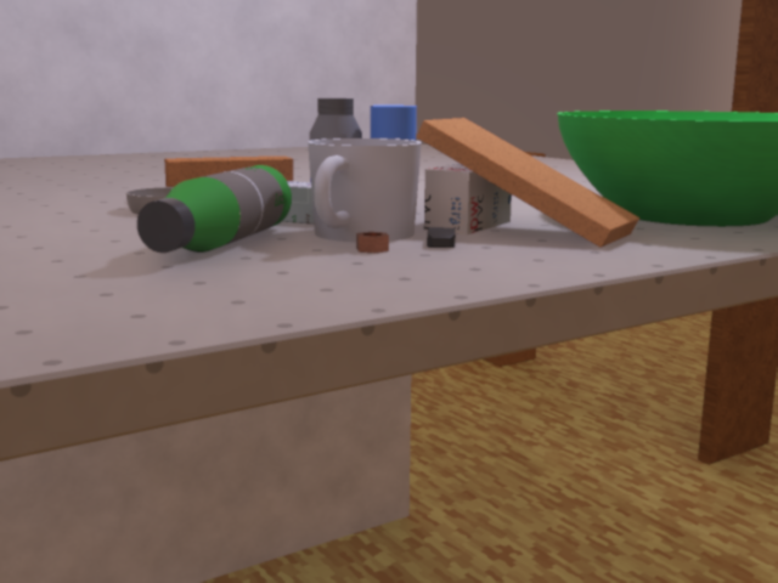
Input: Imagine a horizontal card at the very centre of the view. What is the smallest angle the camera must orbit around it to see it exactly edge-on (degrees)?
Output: 13
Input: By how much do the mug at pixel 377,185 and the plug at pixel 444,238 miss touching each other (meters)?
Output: 0.014
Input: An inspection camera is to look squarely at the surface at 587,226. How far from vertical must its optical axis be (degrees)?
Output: 89
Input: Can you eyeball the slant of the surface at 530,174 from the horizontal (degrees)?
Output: 25
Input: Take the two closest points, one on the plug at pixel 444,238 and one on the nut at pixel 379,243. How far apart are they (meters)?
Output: 0.026
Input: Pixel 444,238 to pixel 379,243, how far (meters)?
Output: 0.043
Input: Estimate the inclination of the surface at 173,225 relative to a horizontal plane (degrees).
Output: 90
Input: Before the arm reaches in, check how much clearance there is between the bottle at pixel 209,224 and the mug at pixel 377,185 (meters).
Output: 0.017
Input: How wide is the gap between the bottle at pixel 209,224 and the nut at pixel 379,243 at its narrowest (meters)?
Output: 0.067
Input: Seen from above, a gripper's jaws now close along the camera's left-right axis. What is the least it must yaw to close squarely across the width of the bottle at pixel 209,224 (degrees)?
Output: 16
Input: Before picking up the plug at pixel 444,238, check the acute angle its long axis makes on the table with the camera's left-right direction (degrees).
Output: 86
